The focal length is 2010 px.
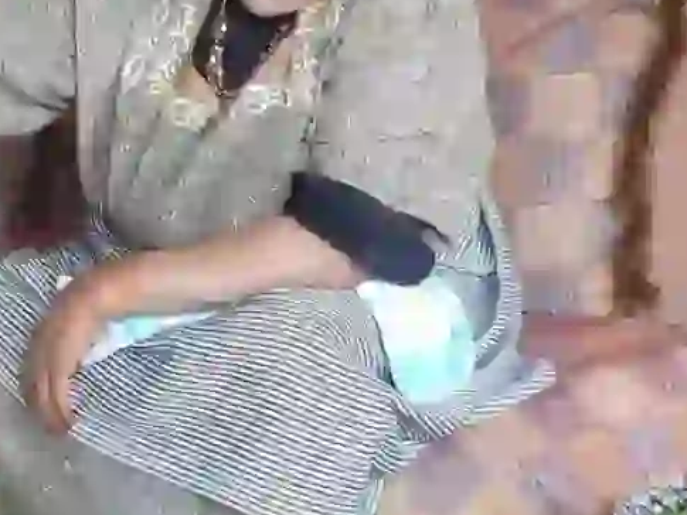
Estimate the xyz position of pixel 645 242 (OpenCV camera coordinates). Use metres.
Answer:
(0.36, -0.02, 2.44)

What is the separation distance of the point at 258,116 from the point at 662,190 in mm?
777

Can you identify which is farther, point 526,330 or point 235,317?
point 526,330

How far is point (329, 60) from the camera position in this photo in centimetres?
184

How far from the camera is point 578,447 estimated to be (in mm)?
2032

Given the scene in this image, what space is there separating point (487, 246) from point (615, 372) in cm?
24

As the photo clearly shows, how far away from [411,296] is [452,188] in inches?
4.2

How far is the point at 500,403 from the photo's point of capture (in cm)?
196

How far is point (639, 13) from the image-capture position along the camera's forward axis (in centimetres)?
241

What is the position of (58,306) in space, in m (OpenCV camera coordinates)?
(-0.25, 0.04, 1.73)

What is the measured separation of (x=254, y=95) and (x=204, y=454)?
37cm

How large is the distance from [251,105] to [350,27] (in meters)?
0.12

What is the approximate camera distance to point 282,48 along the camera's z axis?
185 cm

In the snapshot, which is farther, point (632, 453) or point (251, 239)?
point (632, 453)

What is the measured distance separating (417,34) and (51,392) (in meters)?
0.46

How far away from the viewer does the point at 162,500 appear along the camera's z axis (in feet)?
5.59

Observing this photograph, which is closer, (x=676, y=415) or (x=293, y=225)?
(x=293, y=225)

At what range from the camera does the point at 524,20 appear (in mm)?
2442

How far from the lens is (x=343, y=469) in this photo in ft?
5.48

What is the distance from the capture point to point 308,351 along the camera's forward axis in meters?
1.67

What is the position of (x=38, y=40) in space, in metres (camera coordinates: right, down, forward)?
(-0.30, -0.21, 1.97)
